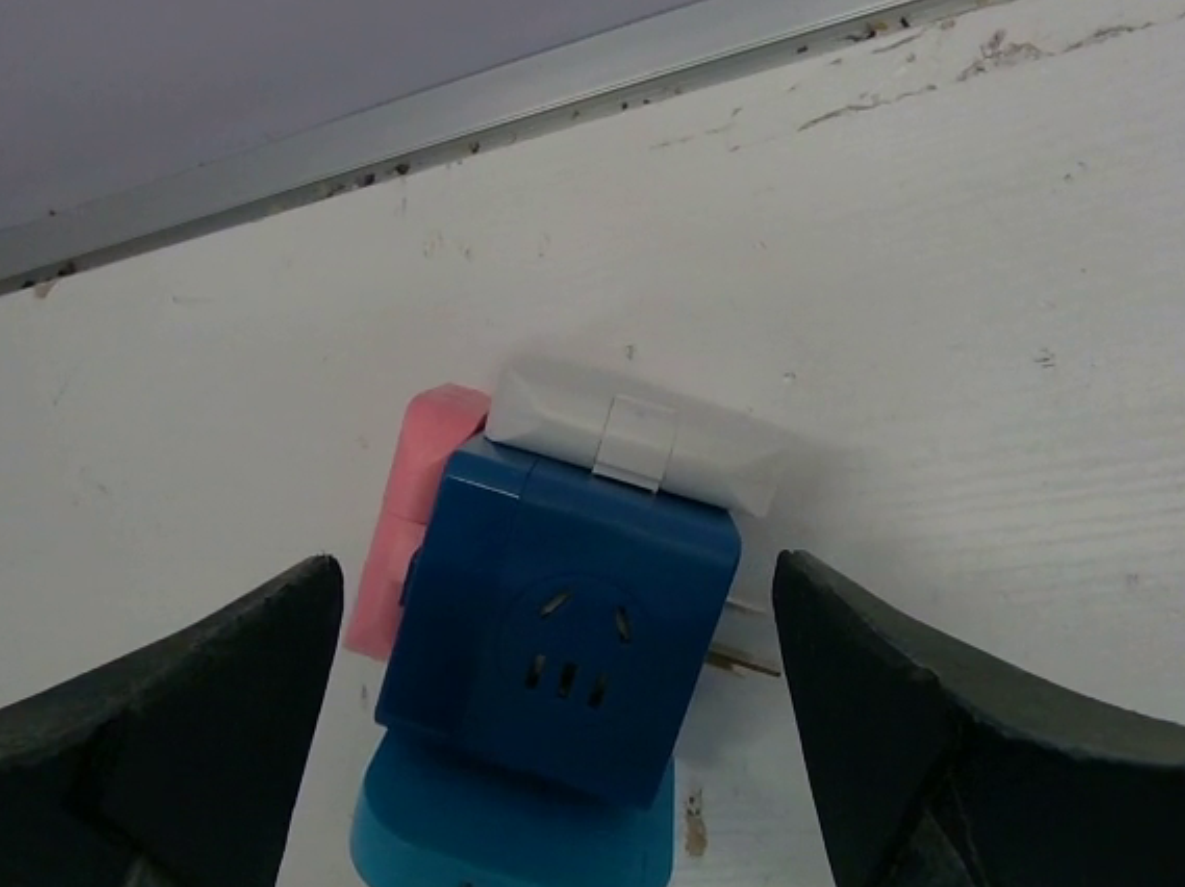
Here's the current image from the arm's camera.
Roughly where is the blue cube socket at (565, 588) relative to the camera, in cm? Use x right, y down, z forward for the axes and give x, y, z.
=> (-0.7, 3.0, 15.2)
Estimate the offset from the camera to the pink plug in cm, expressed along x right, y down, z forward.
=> (-3.5, -0.3, 17.9)
